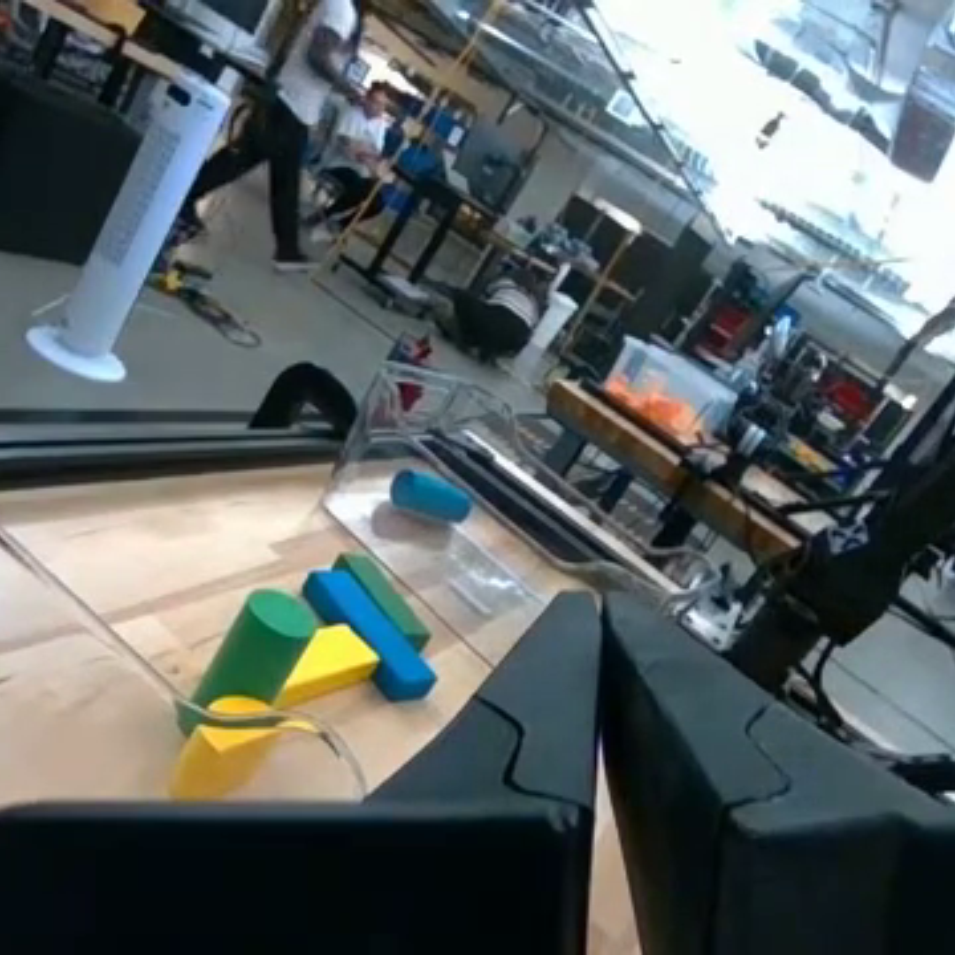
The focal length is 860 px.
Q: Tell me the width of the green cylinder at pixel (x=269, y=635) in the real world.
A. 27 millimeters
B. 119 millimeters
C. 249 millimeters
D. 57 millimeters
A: A.
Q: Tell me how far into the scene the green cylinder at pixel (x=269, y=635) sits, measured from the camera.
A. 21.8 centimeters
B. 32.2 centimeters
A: B.
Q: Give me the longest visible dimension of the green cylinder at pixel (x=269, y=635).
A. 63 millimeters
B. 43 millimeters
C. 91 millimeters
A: B.
